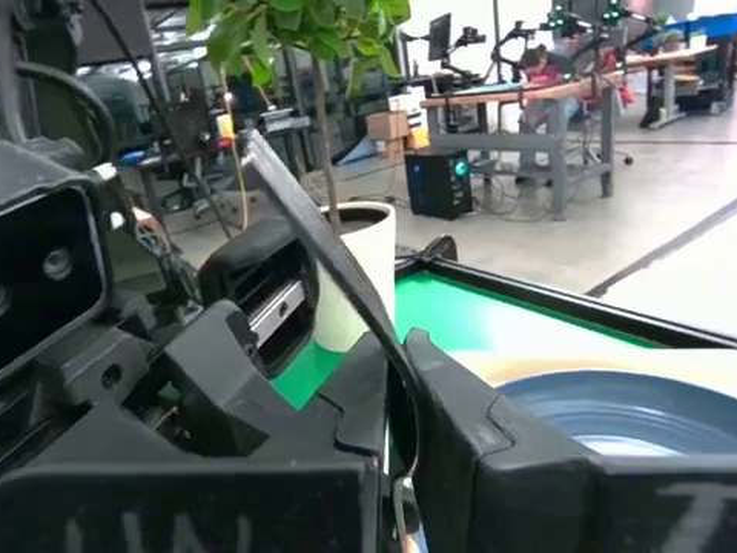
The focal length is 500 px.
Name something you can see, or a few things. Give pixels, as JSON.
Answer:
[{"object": "thin metal stem", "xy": [370, 306]}]

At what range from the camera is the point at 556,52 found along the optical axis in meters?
3.382

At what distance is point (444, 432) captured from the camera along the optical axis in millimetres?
72

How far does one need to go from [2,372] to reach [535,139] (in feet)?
11.759

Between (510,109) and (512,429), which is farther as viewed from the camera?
(510,109)

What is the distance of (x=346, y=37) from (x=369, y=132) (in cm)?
584.5

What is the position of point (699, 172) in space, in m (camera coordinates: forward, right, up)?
(3.807, 2.496, 0.782)

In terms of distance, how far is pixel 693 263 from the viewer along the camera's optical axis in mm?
2496

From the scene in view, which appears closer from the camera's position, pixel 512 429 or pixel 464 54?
pixel 512 429

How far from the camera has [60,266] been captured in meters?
0.113

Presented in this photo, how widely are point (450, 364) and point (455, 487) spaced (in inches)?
0.93

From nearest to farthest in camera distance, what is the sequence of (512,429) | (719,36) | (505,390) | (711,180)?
(512,429), (505,390), (711,180), (719,36)

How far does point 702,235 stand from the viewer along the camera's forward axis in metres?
2.780

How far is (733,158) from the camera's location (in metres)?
3.947

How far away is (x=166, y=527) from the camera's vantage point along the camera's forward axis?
0.120 ft

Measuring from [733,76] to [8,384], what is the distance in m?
6.686

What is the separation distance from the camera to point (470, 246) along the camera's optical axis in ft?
10.535

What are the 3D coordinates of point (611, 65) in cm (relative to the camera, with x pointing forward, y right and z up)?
(338.5, 163.9, 142.2)
